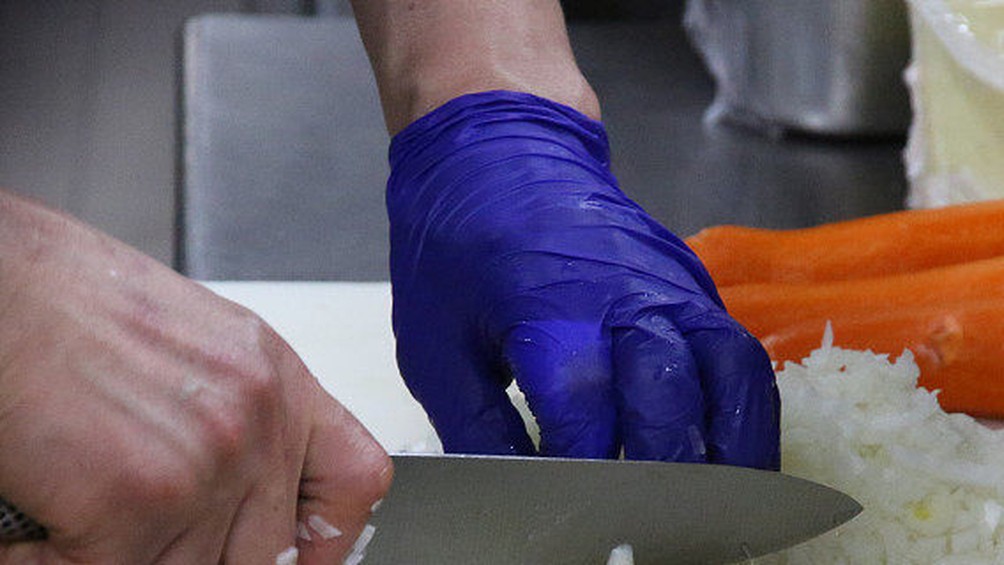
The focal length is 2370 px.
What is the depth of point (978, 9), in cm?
90.3
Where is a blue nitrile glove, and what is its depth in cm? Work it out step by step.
Pixel: (561, 297)
Endpoints: (395, 138), (776, 467)
Size in the image = √((776 - 395)² + (467 - 138)²) = 503 px
True size ≈ 14.8 cm
Depth = focal length · true size / size in the image = 2370 · 14.8 / 503 = 69.7 cm
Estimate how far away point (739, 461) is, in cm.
67.0
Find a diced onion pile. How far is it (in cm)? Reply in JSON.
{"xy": [937, 495], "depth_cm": 71.0}
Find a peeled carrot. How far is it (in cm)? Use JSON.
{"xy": [950, 242], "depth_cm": 88.9}
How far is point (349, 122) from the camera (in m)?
1.099
